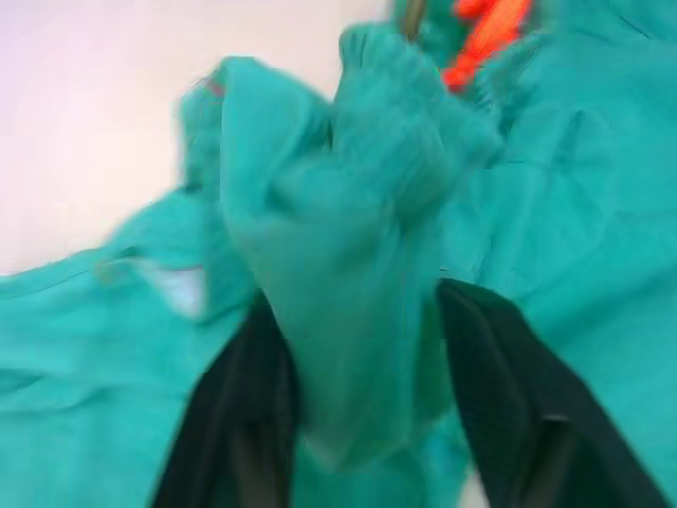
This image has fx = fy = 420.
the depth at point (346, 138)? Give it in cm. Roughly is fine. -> Maybe 8 centimeters.
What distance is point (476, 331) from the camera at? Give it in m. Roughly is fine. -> Roughly 0.07 meters.
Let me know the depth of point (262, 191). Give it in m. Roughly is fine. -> About 0.08 meters from the camera.
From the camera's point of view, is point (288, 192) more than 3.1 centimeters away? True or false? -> True
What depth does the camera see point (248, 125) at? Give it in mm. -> It's about 84 millimeters away.
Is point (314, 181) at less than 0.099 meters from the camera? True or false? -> True
